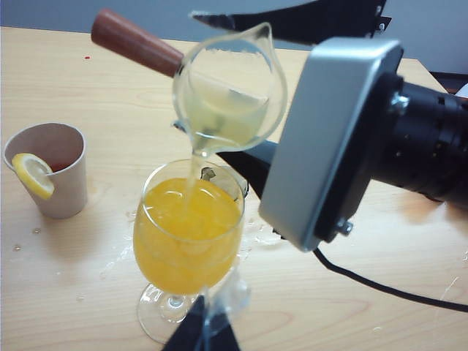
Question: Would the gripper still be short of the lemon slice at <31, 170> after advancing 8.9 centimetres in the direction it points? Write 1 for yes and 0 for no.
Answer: 1

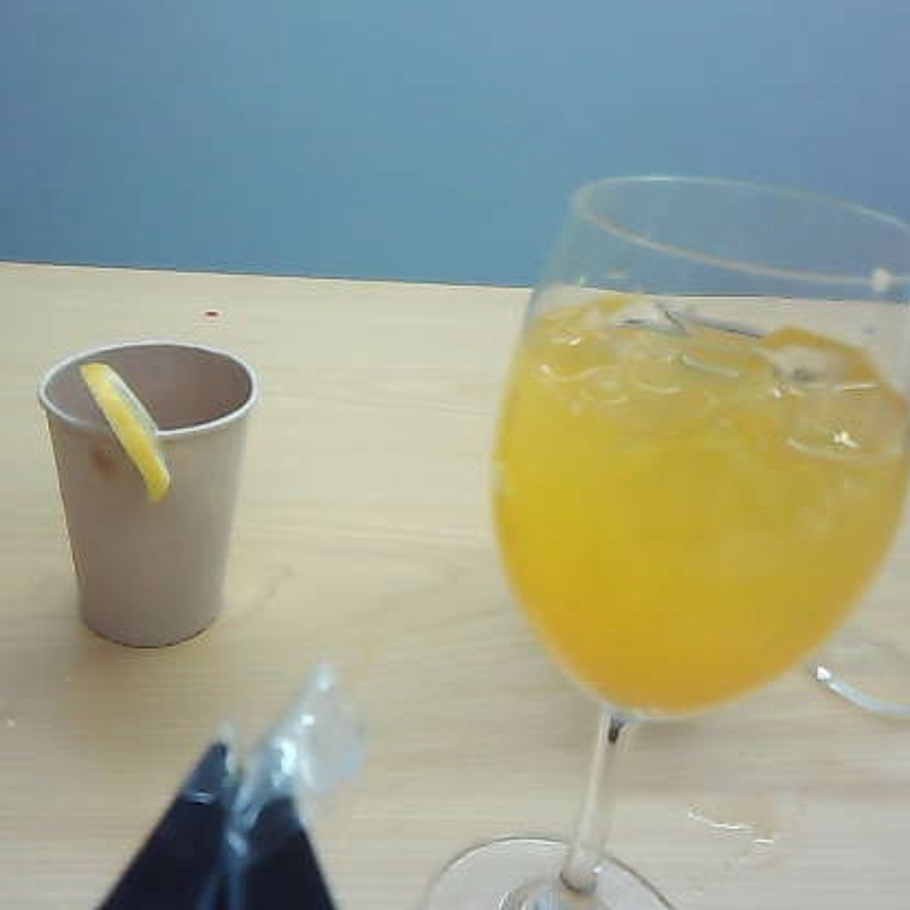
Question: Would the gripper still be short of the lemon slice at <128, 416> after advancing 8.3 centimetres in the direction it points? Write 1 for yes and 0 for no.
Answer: 1

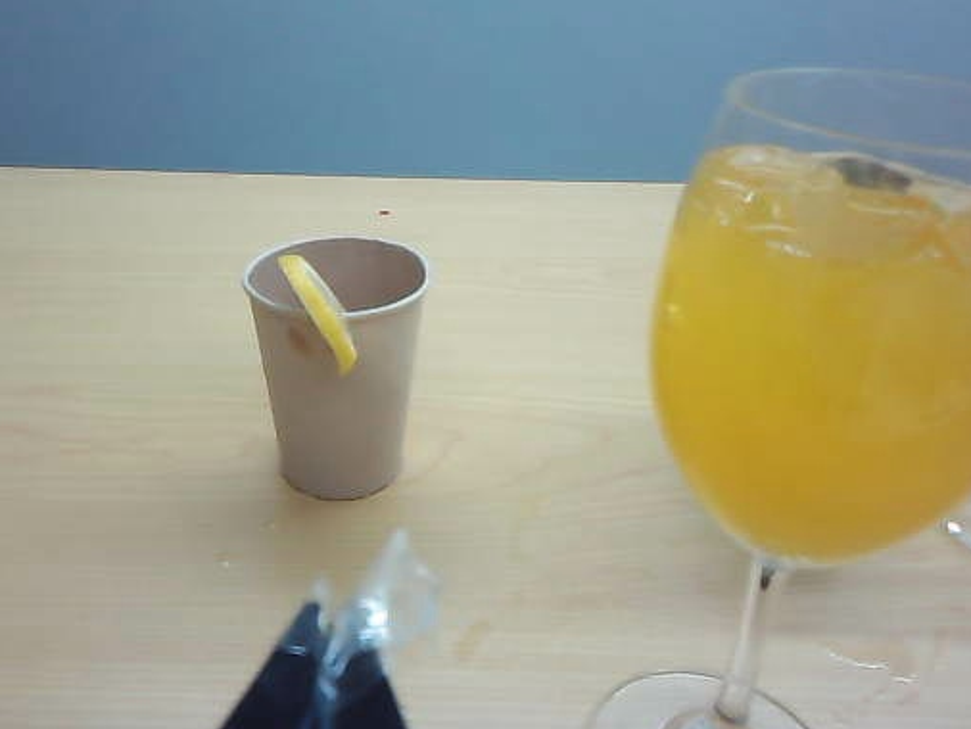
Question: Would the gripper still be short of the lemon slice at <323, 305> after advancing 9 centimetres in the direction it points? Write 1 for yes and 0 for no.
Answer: 1

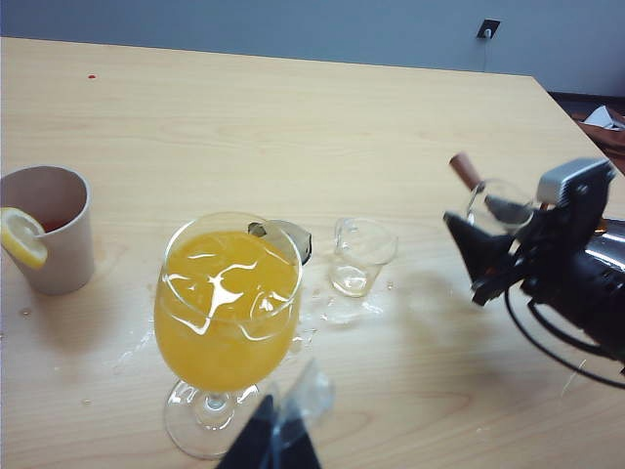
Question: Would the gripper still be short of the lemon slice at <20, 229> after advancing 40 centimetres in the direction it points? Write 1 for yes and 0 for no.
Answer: 0

